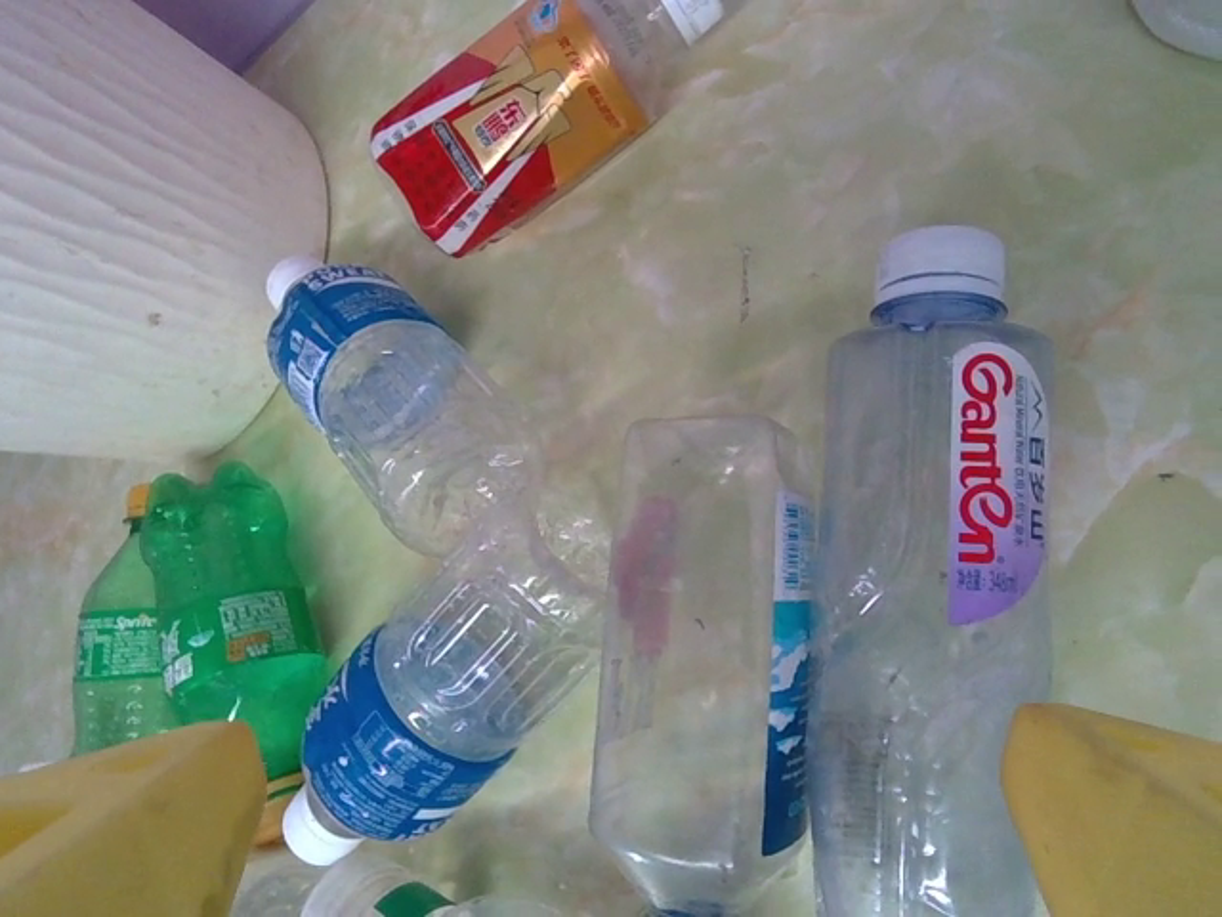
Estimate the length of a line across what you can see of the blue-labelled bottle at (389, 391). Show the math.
Physical size ≈ 5.8 cm
Edges: (328, 437), (455, 343)
Size in the image = √((455 - 328)² + (437 - 343)²) = 158 px
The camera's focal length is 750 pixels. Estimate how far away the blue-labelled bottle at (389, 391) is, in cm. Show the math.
Depth = focal length · physical size / size in the image = 750 · 5.8 / 158 = 27.5 cm
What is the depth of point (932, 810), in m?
0.160
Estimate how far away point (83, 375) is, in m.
0.312
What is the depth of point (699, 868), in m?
0.182
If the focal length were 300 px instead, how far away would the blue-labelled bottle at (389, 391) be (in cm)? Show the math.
Depth = focal length · physical size / size in the image = 300 · 5.8 / 158 = 11.0 cm
